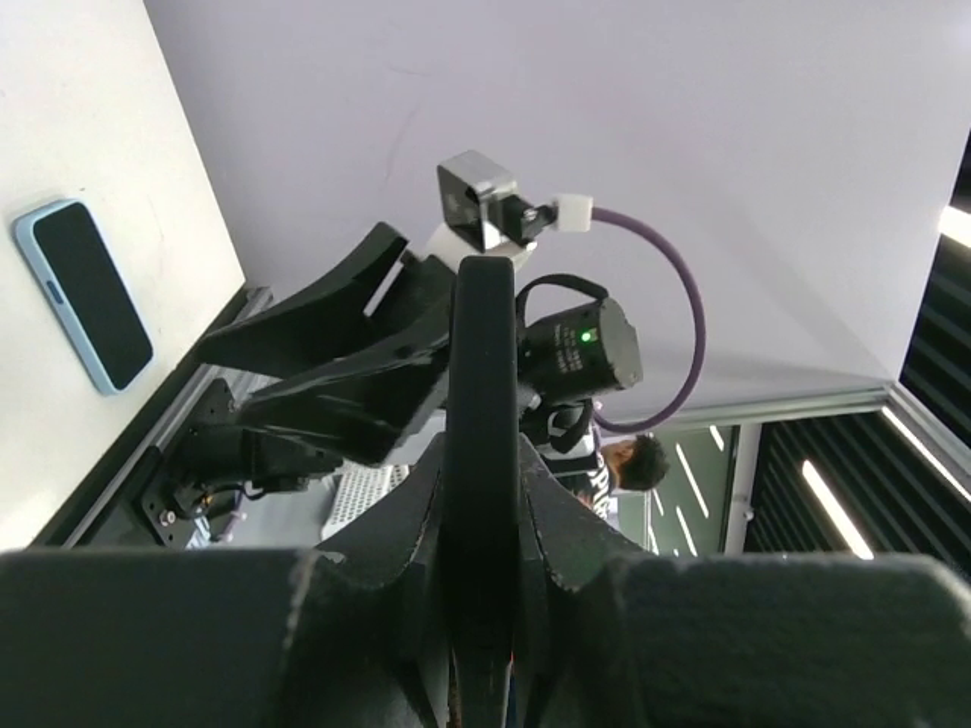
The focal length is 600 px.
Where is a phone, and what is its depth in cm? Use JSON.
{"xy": [486, 381], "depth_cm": 10.6}
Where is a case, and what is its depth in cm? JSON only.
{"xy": [84, 296], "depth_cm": 45.9}
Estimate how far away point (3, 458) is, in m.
0.39
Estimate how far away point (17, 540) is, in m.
0.39
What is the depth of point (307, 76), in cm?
68.8
